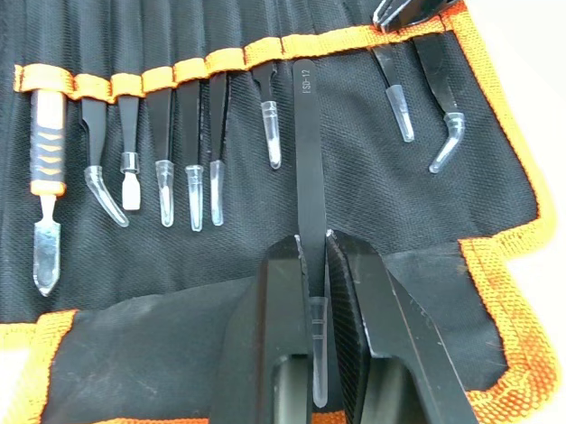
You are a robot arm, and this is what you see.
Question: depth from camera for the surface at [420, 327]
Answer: ~6.2 centimeters

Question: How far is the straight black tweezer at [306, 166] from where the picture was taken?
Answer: ~11.8 centimeters

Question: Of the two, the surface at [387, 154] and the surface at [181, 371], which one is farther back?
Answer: the surface at [387, 154]

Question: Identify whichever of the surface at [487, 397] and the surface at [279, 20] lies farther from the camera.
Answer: the surface at [279, 20]

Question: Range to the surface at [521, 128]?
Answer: ~12.0 centimeters

